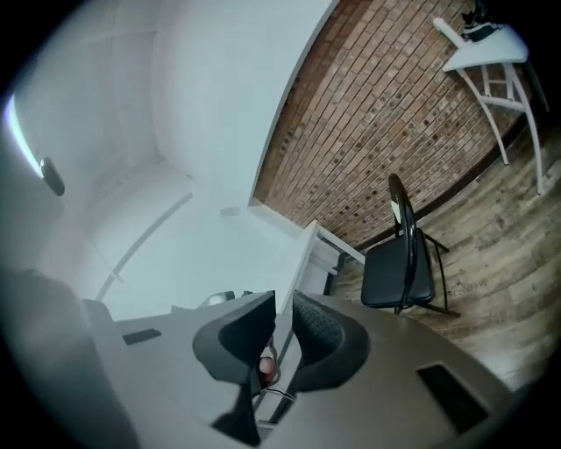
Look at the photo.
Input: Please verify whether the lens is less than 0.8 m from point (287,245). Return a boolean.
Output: false
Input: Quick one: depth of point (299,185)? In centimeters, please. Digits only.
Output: 117.0
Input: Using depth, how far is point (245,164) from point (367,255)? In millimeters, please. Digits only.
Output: 1171
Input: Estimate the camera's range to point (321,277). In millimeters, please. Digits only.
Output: 1509
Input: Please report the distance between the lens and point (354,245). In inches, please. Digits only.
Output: 55.5
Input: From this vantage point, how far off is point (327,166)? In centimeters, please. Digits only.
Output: 93.2
